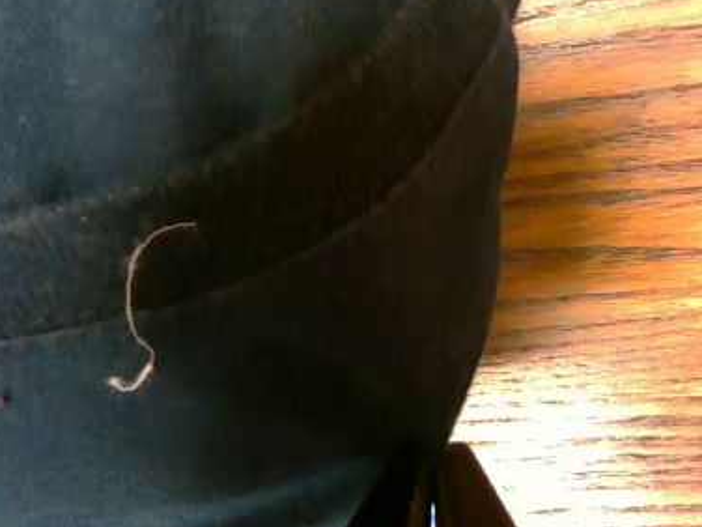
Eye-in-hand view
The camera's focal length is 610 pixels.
Query: how far the spot at pixel (176, 113) from the spot at pixel (648, 458)
Measure in cm. Format: JSON
Result: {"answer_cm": 10.7}
Query: Is it more than 20 centimetres from the camera to the spot at pixel (176, 113)? Format: JSON
Result: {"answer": false}
Query: quick q: the spot at pixel (422, 524) under 10 centimetres from the cam? Format: JSON
Result: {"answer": true}
Query: Tell me if the spot at pixel (407, 191) is beyond 20 centimetres from the camera. Format: JSON
Result: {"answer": false}
Query: From the camera, how far is the spot at pixel (68, 369) in cm? Format: JSON
Result: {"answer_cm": 11.8}
Query: What's the depth to the spot at pixel (284, 92) in cm? Format: JSON
Result: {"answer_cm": 10.4}
